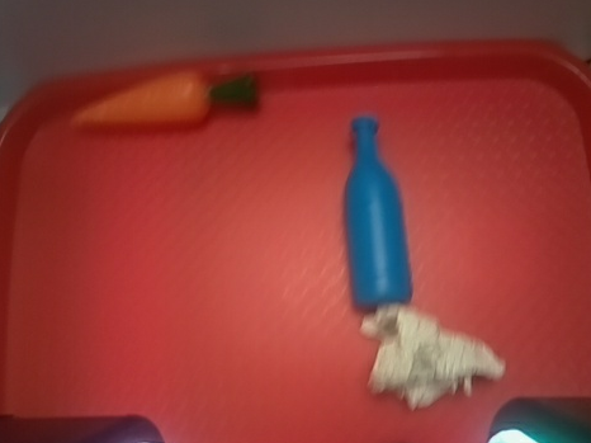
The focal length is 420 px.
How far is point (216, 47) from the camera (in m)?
0.268
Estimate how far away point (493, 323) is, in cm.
24.9
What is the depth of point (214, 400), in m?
0.251
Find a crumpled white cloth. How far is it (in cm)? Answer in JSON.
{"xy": [425, 354], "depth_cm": 23.1}
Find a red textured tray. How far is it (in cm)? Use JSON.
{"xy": [160, 292], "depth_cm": 26.4}
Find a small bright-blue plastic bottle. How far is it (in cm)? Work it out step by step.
Position in the image: (376, 222)
Edges: (343, 216), (403, 209)
Apparent span = sqrt((403 - 343)^2 + (216 - 209)^2) = 60 px
Actual span: about 3.5 cm
Distance = focal length * actual span / apparent span = 420 * 3.5 / 60 = 24.5 cm
